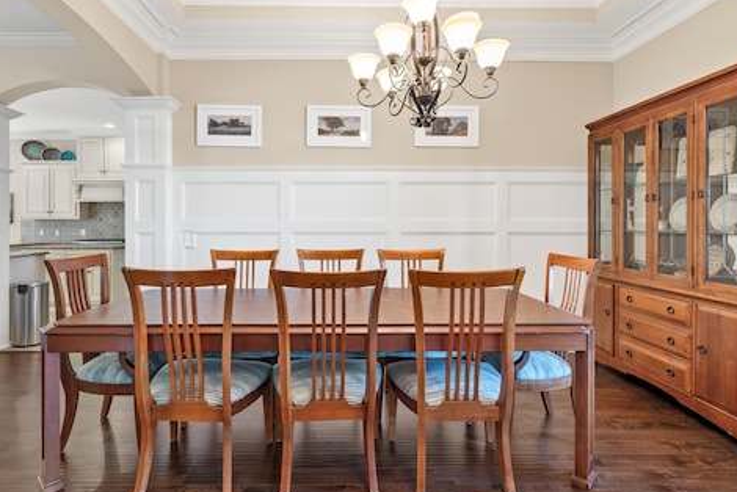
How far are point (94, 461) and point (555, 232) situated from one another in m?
3.62

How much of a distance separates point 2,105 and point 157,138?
1.48 metres

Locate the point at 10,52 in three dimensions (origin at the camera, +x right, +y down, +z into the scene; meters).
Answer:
(-3.03, -1.64, 3.81)

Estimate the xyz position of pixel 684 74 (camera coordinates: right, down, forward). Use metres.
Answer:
(2.19, -1.20, 3.35)

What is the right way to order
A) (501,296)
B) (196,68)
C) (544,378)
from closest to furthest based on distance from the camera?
1. (544,378)
2. (501,296)
3. (196,68)

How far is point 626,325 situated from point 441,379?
6.22 ft

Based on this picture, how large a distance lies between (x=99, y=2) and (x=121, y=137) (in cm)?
439

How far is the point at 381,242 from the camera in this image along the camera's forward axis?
13.4 ft

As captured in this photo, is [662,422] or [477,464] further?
[662,422]

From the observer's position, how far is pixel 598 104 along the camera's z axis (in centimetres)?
409

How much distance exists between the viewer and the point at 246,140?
3963mm

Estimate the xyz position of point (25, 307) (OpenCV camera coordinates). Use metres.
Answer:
(-3.11, 0.56, 4.22)

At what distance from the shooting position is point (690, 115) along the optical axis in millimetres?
2755

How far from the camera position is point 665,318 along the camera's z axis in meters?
2.95

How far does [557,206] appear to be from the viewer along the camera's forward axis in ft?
13.5

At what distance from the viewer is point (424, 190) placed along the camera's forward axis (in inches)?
160

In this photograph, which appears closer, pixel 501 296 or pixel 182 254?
pixel 501 296

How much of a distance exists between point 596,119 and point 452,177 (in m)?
1.24

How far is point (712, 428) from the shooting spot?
2.73 m

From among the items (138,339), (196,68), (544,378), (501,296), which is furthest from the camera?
(196,68)

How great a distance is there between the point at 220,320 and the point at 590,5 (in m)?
3.62

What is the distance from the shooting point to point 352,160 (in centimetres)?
402

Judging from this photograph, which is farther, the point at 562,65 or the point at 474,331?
the point at 562,65
